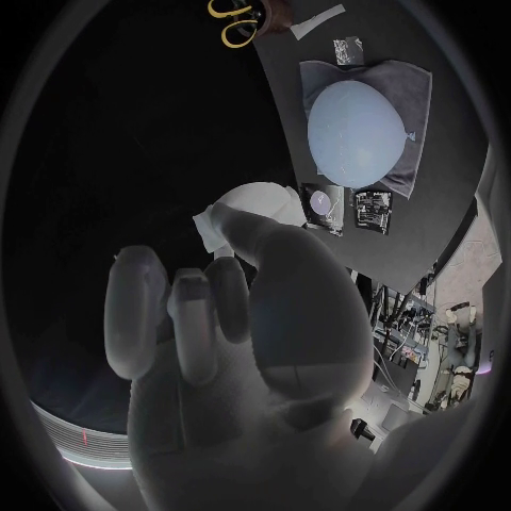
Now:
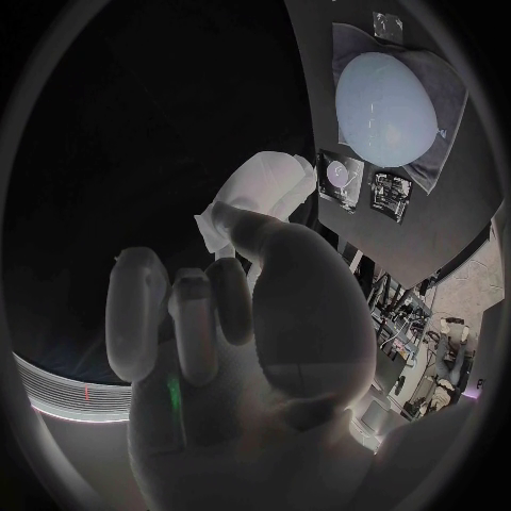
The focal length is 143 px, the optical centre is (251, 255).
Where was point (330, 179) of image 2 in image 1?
[314, 209]
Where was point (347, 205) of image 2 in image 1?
[334, 230]
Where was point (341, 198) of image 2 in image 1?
[327, 224]
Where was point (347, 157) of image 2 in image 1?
[327, 185]
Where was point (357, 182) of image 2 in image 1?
[340, 206]
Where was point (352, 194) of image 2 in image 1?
[337, 218]
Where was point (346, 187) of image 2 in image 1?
[331, 213]
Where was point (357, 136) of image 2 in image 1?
[330, 167]
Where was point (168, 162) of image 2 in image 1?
[161, 212]
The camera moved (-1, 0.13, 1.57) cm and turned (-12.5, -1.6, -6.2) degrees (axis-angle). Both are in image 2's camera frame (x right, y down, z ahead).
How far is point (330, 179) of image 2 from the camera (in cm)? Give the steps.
Same point in image 1: (314, 209)
Lens distortion: too large to triangulate
Depth: about 46.4 cm
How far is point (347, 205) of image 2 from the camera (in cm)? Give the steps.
Same point in image 1: (334, 230)
Lens distortion: too large to triangulate
Depth: about 48.1 cm
